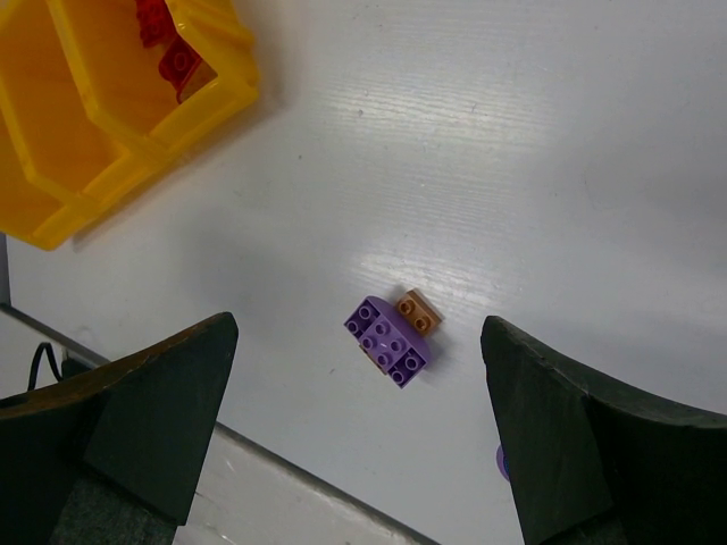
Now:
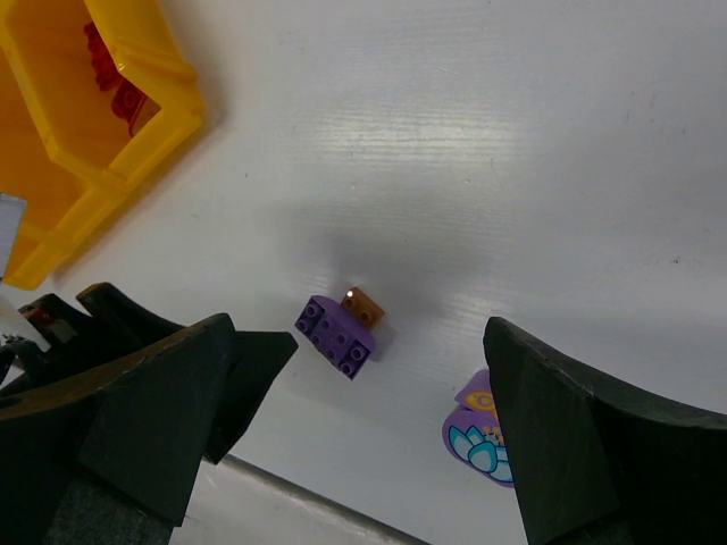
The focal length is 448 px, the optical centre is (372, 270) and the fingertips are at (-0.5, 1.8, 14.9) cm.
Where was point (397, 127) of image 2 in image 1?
[480, 126]
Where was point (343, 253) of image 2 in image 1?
[401, 253]
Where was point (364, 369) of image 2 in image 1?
[416, 379]
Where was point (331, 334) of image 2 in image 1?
[384, 339]
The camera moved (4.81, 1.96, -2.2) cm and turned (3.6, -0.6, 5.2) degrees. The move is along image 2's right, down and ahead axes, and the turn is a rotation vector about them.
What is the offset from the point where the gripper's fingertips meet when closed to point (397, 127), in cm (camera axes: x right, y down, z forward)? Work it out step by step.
Match in image 1: (480, 126)
Lens distortion: small
Without the rotation = (480, 126) rotated by (-3.6, 0.6, -5.2) degrees = (471, 147)
Shift in x = 471 - 397 = 74 px
Pixels from centre = 471 - 372 = 99 px
Depth = (focal length * move right - pixels from centre * move ahead) / shift = (448 * 4.81 - 99 * (-2.2)) / 74 = (2154.88 - (-217.8)) / 74 = 2372.68 / 74 = 32.1 cm
Right of the camera = (x - centre x) * depth / focal length = (397 - 372) * 32.1 / 448 = 1.8 cm
Down from the camera = (y - centre y) * depth / focal length = (127 - 270) * 32.1 / 448 = -10.2 cm
Offset = (right, down, depth) - fingertips = (1.8, -10.2, 32.1) - (-0.5, 1.8, 14.9) = (2.3, -12.0, 17.2) cm
If I closed now, would that point be between the fingertips? no
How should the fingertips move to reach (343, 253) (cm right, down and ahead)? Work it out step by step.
Match in image 1: (401, 253)
Lens distortion: small
Without the rotation = (401, 253) rotated by (-3.6, 0.6, -5.2) degrees = (405, 278)
Shift in x = 405 - 343 = 62 px
Pixels from centre = 405 - 372 = 33 px
Depth = (focal length * move right - pixels from centre * move ahead) / shift = (448 * 4.81 - 33 * (-2.2)) / 62 = (2154.88 - (-72.6)) / 62 = 2227.48 / 62 = 35.9 cm
Right of the camera = (x - centre x) * depth / focal length = (343 - 372) * 35.9 / 448 = -2.3 cm
Down from the camera = (y - centre y) * depth / focal length = (253 - 270) * 35.9 / 448 = -1.4 cm
Offset = (right, down, depth) - fingertips = (-2.3, -1.4, 35.9) - (-0.5, 1.8, 14.9) = (-1.8, -3.2, 21.0) cm
If I closed now, would that point be between the fingertips? no
